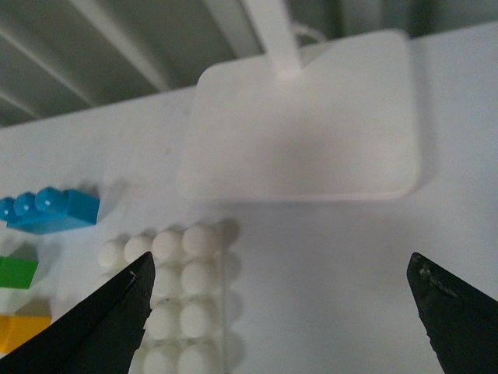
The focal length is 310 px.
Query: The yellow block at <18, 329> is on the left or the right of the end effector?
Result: Left
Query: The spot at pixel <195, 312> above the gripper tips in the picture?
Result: No
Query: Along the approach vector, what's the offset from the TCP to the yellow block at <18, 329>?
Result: 11.6 cm
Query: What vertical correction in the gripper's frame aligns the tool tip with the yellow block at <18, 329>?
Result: Down: 19.8 cm
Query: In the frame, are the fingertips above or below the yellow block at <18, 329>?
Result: Above
